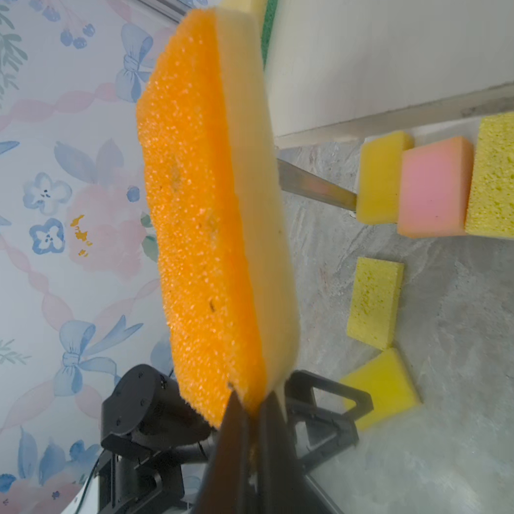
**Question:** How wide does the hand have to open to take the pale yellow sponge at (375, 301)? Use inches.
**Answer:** 2.9 inches

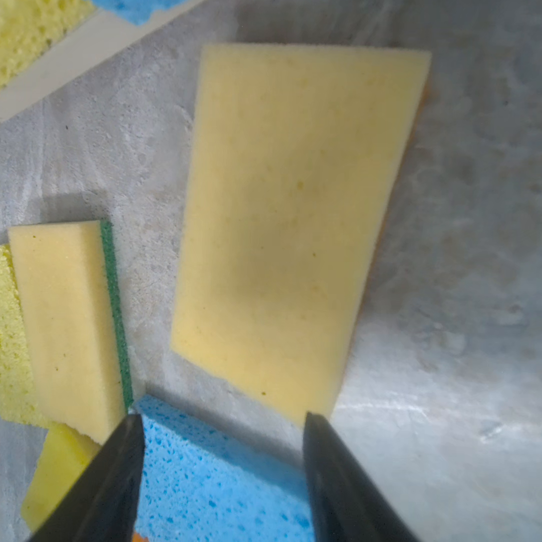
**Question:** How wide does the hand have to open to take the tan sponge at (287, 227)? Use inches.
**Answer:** 2.7 inches

